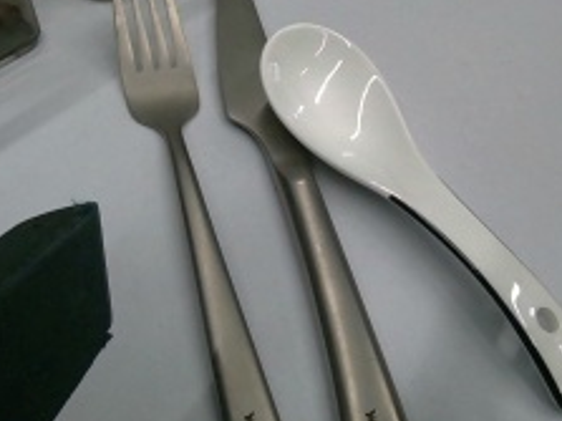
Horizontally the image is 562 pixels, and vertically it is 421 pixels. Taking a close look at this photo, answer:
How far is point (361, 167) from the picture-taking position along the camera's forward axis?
0.513 ft

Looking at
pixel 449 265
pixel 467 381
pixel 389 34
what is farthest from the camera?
pixel 389 34

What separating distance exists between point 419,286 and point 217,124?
8.3 centimetres

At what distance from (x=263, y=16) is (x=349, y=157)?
0.09 m

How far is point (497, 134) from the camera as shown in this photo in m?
0.19

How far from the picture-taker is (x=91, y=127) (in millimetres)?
176

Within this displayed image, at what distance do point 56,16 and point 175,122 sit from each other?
0.07 meters

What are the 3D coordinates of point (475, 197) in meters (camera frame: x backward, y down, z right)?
(-0.169, -0.004, 0.062)

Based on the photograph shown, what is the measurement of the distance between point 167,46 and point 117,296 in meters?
0.10

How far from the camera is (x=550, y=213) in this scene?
0.17 metres

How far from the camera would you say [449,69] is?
0.21 meters

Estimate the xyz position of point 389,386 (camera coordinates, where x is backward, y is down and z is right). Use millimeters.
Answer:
(-126, 41, 25)

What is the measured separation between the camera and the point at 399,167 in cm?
15.7

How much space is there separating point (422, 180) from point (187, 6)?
12.5 centimetres

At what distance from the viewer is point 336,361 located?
0.13 meters

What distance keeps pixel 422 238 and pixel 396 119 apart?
39 mm

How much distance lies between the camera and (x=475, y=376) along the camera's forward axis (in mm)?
134

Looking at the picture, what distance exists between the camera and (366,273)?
0.492ft

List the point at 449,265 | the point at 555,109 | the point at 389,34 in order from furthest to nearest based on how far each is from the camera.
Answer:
the point at 389,34
the point at 555,109
the point at 449,265

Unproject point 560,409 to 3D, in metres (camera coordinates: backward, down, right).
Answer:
(-0.130, 0.049, 0.068)

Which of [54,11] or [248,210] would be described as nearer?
[248,210]

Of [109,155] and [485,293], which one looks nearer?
[485,293]

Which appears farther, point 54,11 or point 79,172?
point 54,11
